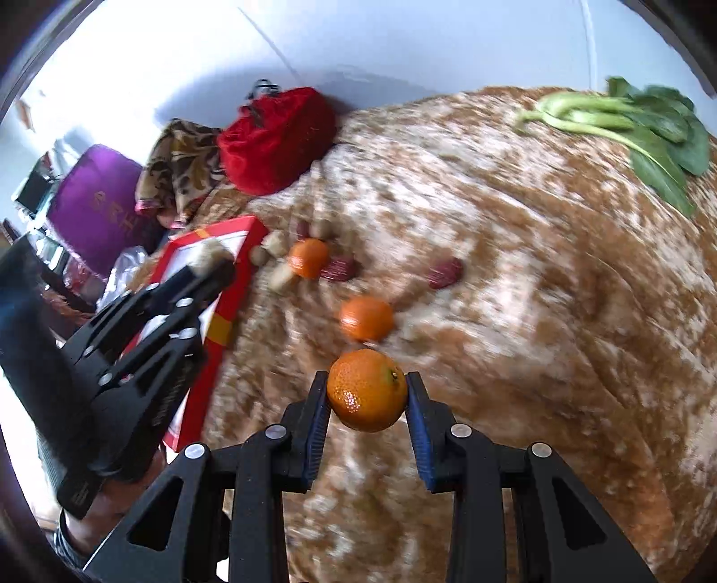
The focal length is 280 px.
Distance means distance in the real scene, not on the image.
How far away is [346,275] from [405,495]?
0.163 meters

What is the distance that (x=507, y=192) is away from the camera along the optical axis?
0.175 metres

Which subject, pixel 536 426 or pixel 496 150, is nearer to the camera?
pixel 536 426

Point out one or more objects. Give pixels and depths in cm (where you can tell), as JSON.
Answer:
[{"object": "tray", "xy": [233, 278]}, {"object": "brown cloth", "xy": [515, 314], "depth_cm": 14.3}]

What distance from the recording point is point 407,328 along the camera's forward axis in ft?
0.601

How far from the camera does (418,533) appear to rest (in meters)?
0.115

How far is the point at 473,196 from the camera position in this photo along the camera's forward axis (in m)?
0.182

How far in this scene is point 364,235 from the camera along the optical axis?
0.742ft

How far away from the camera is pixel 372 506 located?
13.1 centimetres

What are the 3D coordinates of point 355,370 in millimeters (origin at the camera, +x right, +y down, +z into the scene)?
(-4, 23, 100)

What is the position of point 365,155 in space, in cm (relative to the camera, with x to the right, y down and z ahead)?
(-0.1, -16.4, 26.4)

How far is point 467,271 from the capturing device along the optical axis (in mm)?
177

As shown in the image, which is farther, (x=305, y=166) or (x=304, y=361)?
(x=305, y=166)

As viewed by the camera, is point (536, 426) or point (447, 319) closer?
point (536, 426)

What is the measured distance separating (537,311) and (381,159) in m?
0.210

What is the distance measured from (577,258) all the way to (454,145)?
0.158m

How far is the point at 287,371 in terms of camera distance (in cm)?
20.4

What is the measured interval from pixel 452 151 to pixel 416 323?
6.40 inches
